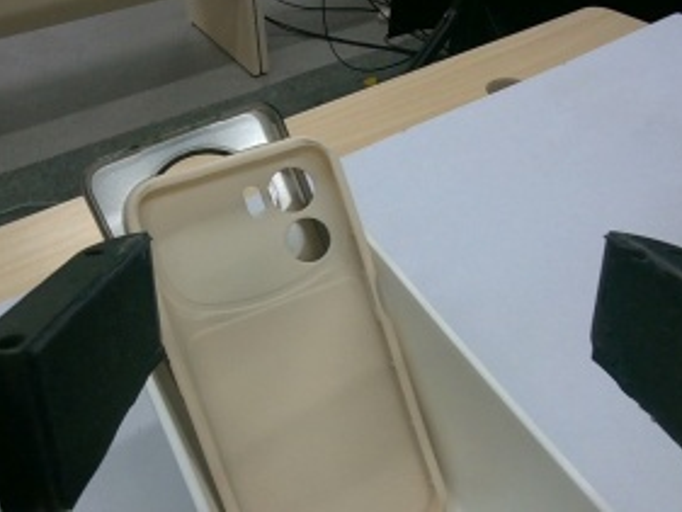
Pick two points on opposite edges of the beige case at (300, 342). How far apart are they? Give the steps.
True span ≈ 8.1 cm
Edges: (179, 381), (385, 315)
Span in pixels = √((385 − 179)² + (381 − 315)²) = 216 px
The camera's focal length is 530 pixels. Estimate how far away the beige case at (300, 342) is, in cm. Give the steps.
Depth = focal length × true span / span in pixels = 530 × 8.1 / 216 = 19.9 cm
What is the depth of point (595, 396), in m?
0.264
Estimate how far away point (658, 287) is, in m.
0.081
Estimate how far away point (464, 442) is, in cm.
19.5
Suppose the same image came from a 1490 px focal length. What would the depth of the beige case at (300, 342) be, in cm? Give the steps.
Depth = focal length × true span / span in pixels = 1490 × 8.1 / 216 = 55.9 cm
